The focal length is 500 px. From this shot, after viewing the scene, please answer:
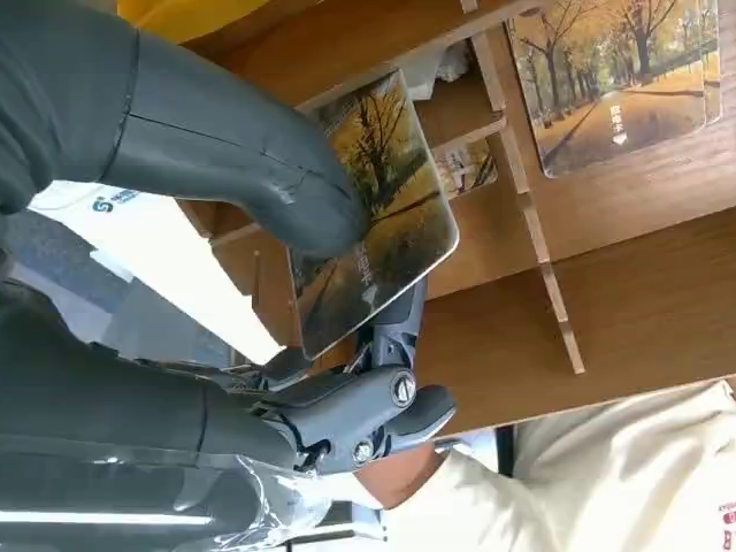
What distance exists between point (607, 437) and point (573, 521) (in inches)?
5.00

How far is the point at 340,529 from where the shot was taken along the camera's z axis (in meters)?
5.207

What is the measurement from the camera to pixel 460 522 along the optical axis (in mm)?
624

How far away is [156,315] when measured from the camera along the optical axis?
4.290 feet

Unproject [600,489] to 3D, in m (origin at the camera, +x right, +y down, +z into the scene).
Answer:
(0.311, 0.285, 0.668)

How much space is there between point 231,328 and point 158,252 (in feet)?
0.342

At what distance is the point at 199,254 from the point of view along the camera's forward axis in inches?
12.49

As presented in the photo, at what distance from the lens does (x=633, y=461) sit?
0.688 m

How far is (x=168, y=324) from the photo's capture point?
52.86 inches

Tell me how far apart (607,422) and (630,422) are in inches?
1.14

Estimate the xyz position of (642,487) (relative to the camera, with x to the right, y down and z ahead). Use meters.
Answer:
(0.371, 0.286, 0.679)

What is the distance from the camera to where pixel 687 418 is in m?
0.712

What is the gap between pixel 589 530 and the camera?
0.644 metres

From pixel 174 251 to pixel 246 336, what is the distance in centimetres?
11.9

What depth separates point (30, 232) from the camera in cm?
141.9

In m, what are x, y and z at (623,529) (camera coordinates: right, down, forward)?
(0.334, 0.332, 0.653)

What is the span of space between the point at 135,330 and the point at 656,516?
114.5 cm
